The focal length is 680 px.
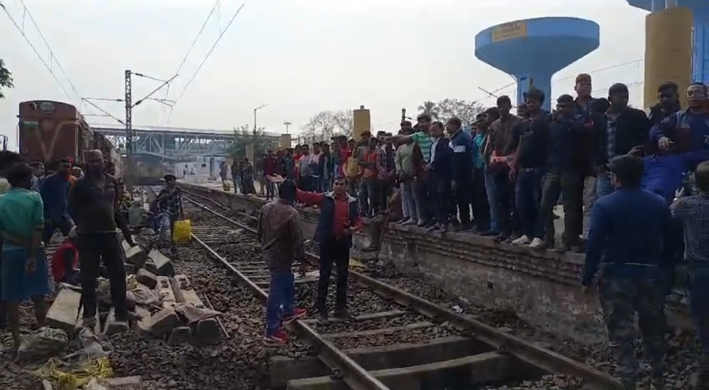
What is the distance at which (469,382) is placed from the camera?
651cm

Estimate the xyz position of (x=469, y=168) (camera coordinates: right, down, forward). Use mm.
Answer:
(1733, -405, 10250)

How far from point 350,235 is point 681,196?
3.69 m

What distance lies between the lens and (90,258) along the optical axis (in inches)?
304

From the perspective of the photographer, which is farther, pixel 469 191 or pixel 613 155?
pixel 469 191

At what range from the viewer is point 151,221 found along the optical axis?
54.3 ft

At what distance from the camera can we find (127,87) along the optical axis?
37500 millimetres

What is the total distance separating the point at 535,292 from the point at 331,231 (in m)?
2.57

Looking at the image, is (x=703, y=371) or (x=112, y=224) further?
(x=112, y=224)

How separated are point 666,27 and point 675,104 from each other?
299 centimetres

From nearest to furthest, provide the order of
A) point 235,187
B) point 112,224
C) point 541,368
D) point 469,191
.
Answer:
point 541,368 → point 112,224 → point 469,191 → point 235,187

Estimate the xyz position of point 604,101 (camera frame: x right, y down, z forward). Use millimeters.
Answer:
(2804, -1047, 7652)

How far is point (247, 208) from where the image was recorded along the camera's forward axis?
89.0 ft

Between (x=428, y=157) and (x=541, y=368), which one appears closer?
(x=541, y=368)

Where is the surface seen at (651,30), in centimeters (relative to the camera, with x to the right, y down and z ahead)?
(410, -227, 940)

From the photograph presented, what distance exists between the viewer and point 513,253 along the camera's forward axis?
8.63 meters

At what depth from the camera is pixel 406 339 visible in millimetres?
7531

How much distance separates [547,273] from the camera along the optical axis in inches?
311

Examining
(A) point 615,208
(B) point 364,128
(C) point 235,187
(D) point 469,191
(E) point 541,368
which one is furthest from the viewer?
(C) point 235,187

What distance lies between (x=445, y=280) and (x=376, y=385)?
509cm

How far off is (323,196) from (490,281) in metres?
2.66

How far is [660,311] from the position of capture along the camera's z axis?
5219mm

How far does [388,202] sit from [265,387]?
7070 millimetres
